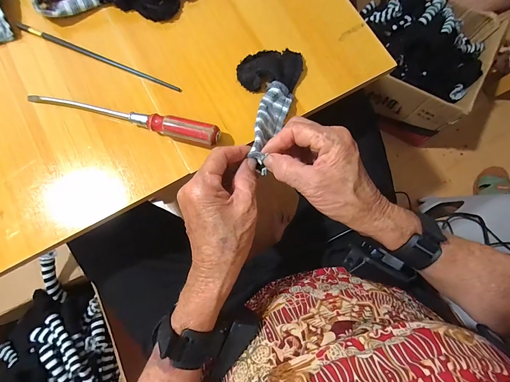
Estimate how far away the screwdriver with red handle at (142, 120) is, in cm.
32.6
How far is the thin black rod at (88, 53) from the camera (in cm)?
35.3
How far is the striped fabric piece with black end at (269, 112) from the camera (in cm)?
31.5
